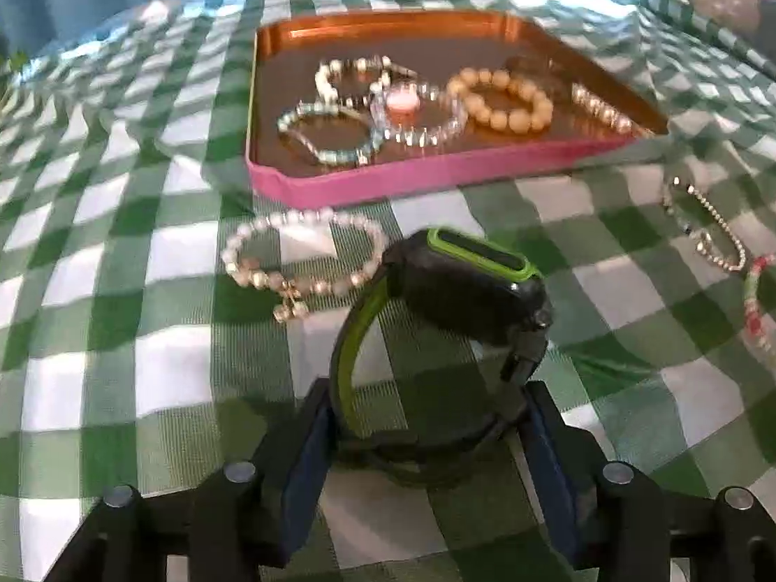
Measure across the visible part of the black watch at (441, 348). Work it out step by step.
Real size ≈ 7.1 cm
Edge pixels: (389, 474), (487, 241)
Size in the image = √((487 − 389)² + (474 − 241)²) = 253 px
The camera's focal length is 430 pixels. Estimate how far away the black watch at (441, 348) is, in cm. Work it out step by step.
Depth = focal length × real size / size in the image = 430 × 7.1 / 253 = 12.1 cm
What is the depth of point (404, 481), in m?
0.111
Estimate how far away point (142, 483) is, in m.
0.099
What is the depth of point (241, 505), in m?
0.064
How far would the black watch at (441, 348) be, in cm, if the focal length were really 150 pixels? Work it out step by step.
Depth = focal length × real size / size in the image = 150 × 7.1 / 253 = 4.2 cm
